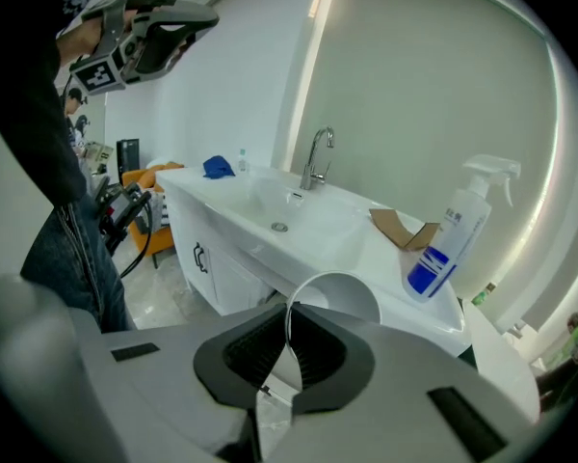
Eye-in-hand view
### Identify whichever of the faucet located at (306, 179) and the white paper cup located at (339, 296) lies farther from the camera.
the faucet

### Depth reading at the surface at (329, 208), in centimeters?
53.6 centimetres

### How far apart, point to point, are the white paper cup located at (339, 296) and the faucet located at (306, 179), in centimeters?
54.6 centimetres

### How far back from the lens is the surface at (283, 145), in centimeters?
74.8 centimetres

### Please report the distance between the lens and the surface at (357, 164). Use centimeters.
65.2 centimetres

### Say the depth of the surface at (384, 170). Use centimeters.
59.3 centimetres

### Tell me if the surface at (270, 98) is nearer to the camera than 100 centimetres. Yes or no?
yes

